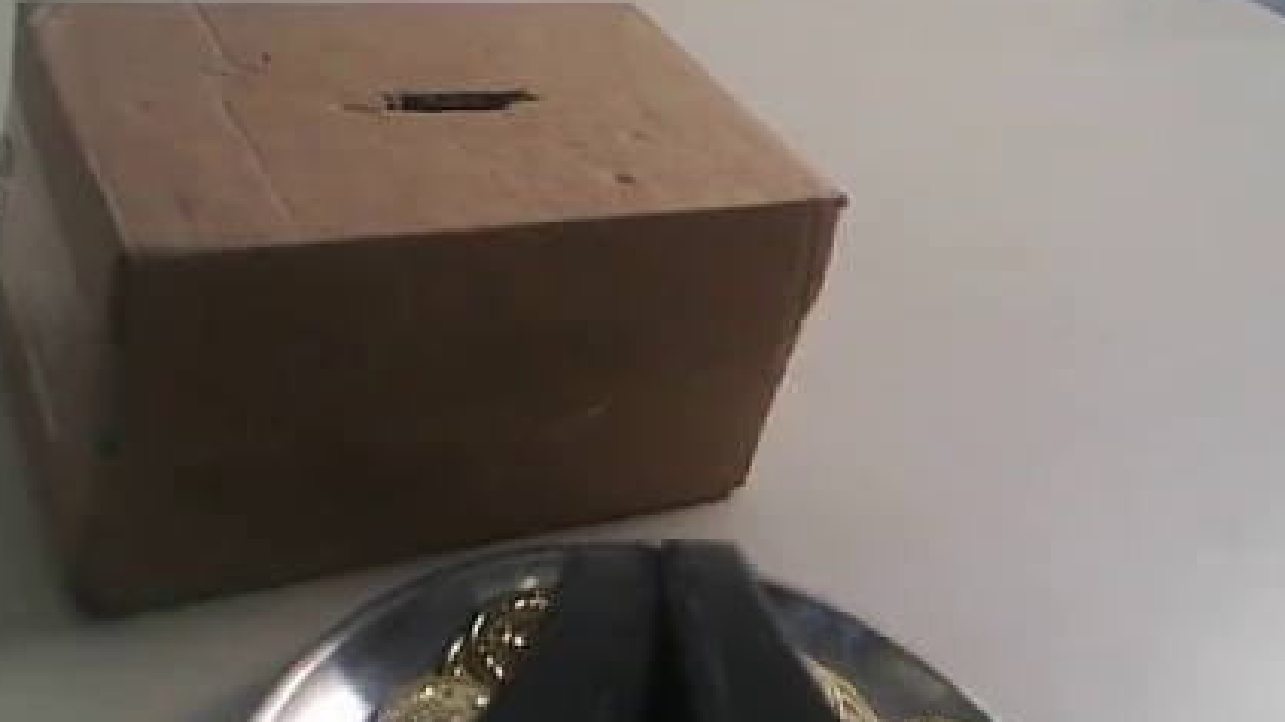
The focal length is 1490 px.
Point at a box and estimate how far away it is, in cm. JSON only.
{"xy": [366, 281], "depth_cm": 34.4}
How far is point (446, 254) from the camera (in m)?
0.352
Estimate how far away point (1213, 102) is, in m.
0.879
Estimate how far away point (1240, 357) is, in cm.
60.9
